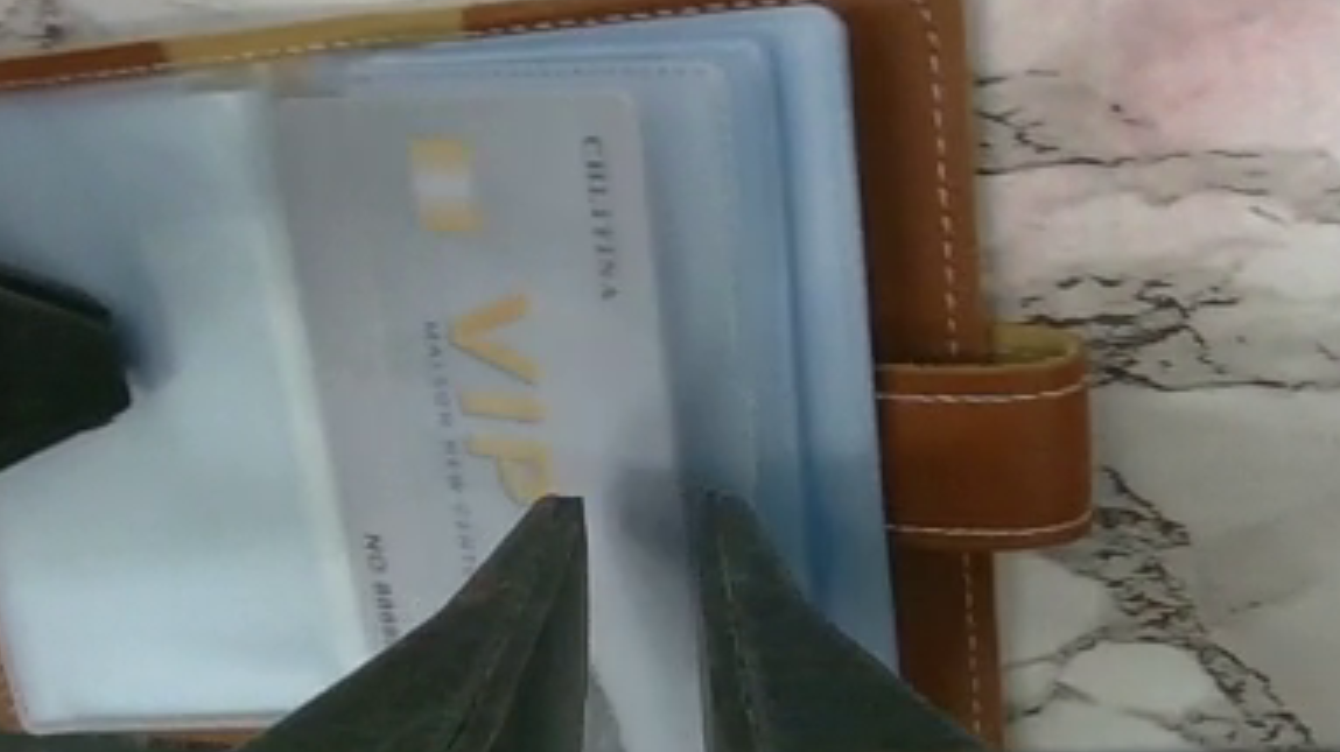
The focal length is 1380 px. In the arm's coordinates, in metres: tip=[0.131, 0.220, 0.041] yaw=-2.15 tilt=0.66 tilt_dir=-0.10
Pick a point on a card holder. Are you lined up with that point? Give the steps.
Card holder: pixel (984, 403)
Going straight down, the gripper lands at: (668, 500)
Offset right in the picture ~ 0.034 m
Offset up in the picture ~ 0.014 m
Picture right, in the arm's axes = (cos(yaw), sin(yaw)) = (cos(-2.15), sin(-2.15)) = (-0.547, -0.837)
Picture up, in the arm's axes = (-sin(yaw), cos(yaw)) = (0.837, -0.547)
Move = offset right * picture right + offset up * picture up = 0.034 * (-0.547, -0.837) + 0.014 * (0.837, -0.547) = (-0.007, -0.036) m
New position = tip + move = (0.131, 0.220) + (-0.007, -0.036) = (0.124, 0.184) m
Length of the move = sqrt((-0.007)**2 + (-0.036)**2) = 0.037 m
Lined up (within 0.02 m)? 0.037 >= 0.02, so no
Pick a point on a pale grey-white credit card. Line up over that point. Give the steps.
Pale grey-white credit card: pixel (470, 239)
Going straight down, the gripper lands at: (668, 500)
Offset right in the picture ~ -0.025 m
Offset up in the picture ~ 0.029 m
Picture right, in the arm's axes = (cos(yaw), sin(yaw)) = (cos(-2.15), sin(-2.15)) = (-0.547, -0.837)
Picture up, in the arm's axes = (-sin(yaw), cos(yaw)) = (0.837, -0.547)
Move = offset right * picture right + offset up * picture up = -0.025 * (-0.547, -0.837) + 0.029 * (0.837, -0.547) = (0.038, 0.005) m
New position = tip + move = (0.131, 0.220) + (0.038, 0.005) = (0.169, 0.225) m
Length of the move = sqrt(0.038**2 + 0.005**2) = 0.038 m
Lined up before the move (within 0.02 m)? 0.038 >= 0.02, so no
